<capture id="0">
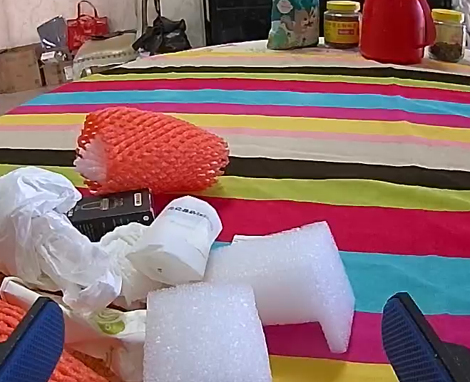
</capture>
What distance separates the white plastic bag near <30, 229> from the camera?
232 mm.
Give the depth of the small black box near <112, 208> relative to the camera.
315 mm.
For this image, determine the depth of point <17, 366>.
87 mm.
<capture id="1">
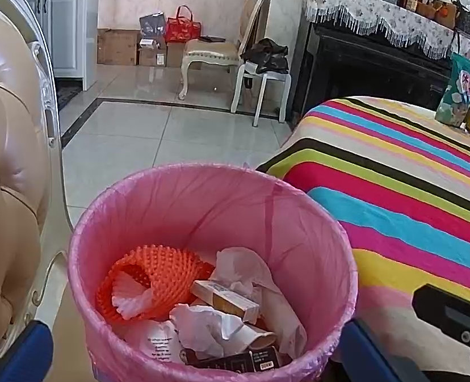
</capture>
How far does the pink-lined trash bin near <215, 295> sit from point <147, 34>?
3983 mm.
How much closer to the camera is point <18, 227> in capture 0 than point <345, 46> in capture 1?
2024 mm.
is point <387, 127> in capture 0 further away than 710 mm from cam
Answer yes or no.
No.
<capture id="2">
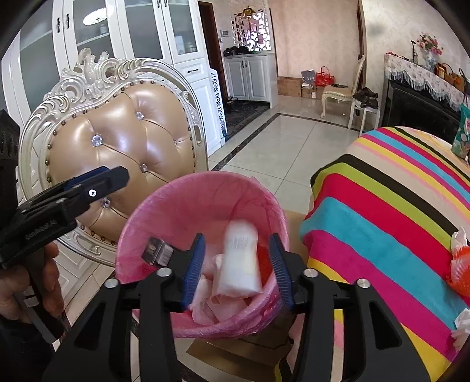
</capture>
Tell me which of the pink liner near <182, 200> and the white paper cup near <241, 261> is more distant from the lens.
The pink liner.
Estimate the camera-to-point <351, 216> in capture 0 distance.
363 mm.
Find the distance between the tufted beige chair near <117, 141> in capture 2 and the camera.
312 mm.
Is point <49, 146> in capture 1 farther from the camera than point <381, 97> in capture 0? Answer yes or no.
No.
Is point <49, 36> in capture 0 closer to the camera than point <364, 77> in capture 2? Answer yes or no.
No.
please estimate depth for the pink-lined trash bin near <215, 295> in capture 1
338 mm.
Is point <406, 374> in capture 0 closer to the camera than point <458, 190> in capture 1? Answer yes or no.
Yes.
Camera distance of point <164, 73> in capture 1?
3569 mm.
